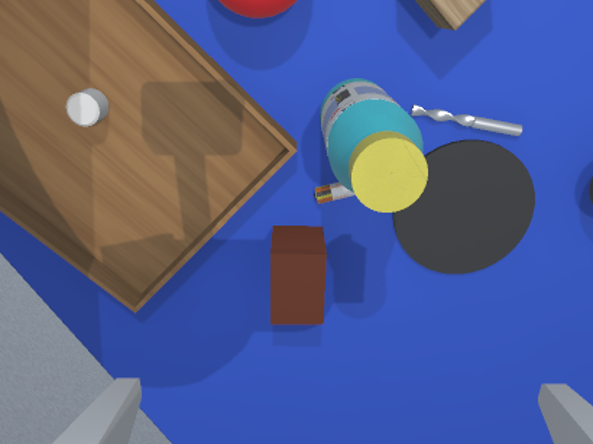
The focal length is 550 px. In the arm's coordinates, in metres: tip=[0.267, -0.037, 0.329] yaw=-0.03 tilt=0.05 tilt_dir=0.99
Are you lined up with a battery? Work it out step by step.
Battery: at (331, 193)
Where the gripper would land: (310, 151)
Error right in the picture ≈ 0.014 m
Error up in the picture ≈ -0.024 m
Picture right, in the arm's axes = (cos(yaw), sin(yaw)) = (cos(-0.03), sin(-0.03)) = (1.000, -0.030)
Picture up, in the arm's axes = (-sin(yaw), cos(yaw)) = (0.030, 1.000)
Move = error right · picture right + error up · picture up = 0.014 · (1.000, -0.030) + (-0.024) · (0.030, 1.000) = (0.013, -0.024) m
Target = tip + move = (0.267, -0.037) + (0.013, -0.024) = (0.280, -0.061) m
Distance to move = √(0.013² + (-0.024)²) = 0.027 m
Lined up (within 0.02 m)? 0.027 ≥ 0.02, so no
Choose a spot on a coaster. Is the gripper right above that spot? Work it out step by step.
Coaster: at (467, 208)
Where the gripper would land: (310, 151)
Error right in the picture ≈ 0.101 m
Error up in the picture ≈ -0.036 m
Picture right, in the arm's axes = (cos(yaw), sin(yaw)) = (cos(-0.03), sin(-0.03)) = (1.000, -0.030)
Picture up, in the arm's axes = (-sin(yaw), cos(yaw)) = (0.030, 1.000)
Move = error right · picture right + error up · picture up = 0.101 · (1.000, -0.030) + (-0.036) · (0.030, 1.000) = (0.100, -0.039) m
Target = tip + move = (0.267, -0.037) + (0.100, -0.039) = (0.367, -0.076) m
Distance to move = √(0.100² + (-0.039)²) = 0.107 m
Lined up (within 0.02 m)? 0.107 ≥ 0.02, so no
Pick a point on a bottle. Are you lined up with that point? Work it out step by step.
Bottle: at (373, 145)
Where the gripper would land: (310, 151)
Error right in the picture ≈ 0.020 m
Error up in the picture ≈ 0.034 m
Picture right, in the arm's axes = (cos(yaw), sin(yaw)) = (cos(-0.03), sin(-0.03)) = (1.000, -0.030)
Picture up, in the arm's axes = (-sin(yaw), cos(yaw)) = (0.030, 1.000)
Move = error right · picture right + error up · picture up = 0.020 · (1.000, -0.030) + 0.034 · (0.030, 1.000) = (0.021, 0.033) m
Target = tip + move = (0.267, -0.037) + (0.021, 0.033) = (0.288, -0.004) m
Distance to move = √(0.021² + 0.033²) = 0.039 m
Lined up (within 0.02 m)? 0.039 ≥ 0.02, so no
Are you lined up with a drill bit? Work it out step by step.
Drill bit: at (470, 120)
Where the gripper would land: (310, 151)
Error right in the picture ≈ 0.095 m
Error up in the picture ≈ 0.020 m
Picture right, in the arm's axes = (cos(yaw), sin(yaw)) = (cos(-0.03), sin(-0.03)) = (1.000, -0.030)
Picture up, in the arm's axes = (-sin(yaw), cos(yaw)) = (0.030, 1.000)
Move = error right · picture right + error up · picture up = 0.095 · (1.000, -0.030) + 0.020 · (0.030, 1.000) = (0.096, 0.017) m
Target = tip + move = (0.267, -0.037) + (0.096, 0.017) = (0.363, -0.020) m
Distance to move = √(0.096² + 0.017²) = 0.097 m
Lined up (within 0.02 m)? 0.097 ≥ 0.02, so no
